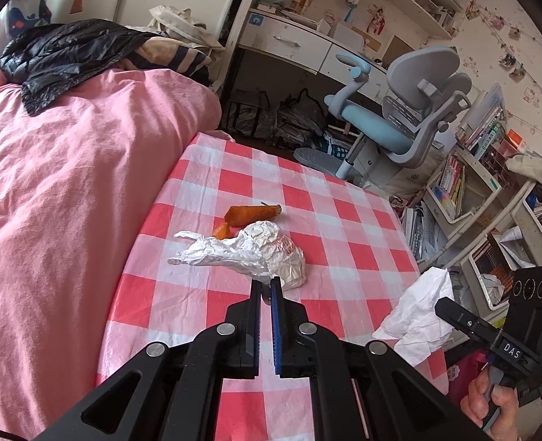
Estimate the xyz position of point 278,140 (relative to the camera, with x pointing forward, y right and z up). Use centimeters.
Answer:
(142.3, 5.0, 52.0)

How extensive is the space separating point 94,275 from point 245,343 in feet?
0.63

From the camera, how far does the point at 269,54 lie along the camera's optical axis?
87.2 cm

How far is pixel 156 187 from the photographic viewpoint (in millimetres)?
291

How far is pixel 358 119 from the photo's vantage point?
2.352 feet

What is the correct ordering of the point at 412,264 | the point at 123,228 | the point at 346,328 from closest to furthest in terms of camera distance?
the point at 123,228, the point at 346,328, the point at 412,264

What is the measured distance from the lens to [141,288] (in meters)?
0.20

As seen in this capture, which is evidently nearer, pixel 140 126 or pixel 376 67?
pixel 140 126

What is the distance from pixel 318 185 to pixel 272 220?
0.17 m

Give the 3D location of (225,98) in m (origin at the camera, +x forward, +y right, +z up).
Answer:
(1.175, -0.258, 0.712)

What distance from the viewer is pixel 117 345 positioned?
14.7 cm

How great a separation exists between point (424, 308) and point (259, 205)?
0.27m

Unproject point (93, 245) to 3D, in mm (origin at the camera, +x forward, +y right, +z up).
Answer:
(178, -180, -24)

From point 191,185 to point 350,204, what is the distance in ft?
1.04

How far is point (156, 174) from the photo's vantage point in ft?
0.98

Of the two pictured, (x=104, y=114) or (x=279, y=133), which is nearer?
(x=104, y=114)

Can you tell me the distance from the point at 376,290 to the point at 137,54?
0.76 meters

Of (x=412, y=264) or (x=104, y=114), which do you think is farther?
(x=412, y=264)

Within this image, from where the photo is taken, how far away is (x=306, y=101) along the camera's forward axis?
1444 millimetres

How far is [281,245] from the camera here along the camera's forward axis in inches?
10.68

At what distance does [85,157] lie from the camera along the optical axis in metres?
0.21

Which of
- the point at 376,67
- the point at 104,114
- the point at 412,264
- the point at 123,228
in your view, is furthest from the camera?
the point at 376,67

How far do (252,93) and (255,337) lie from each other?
1.62m
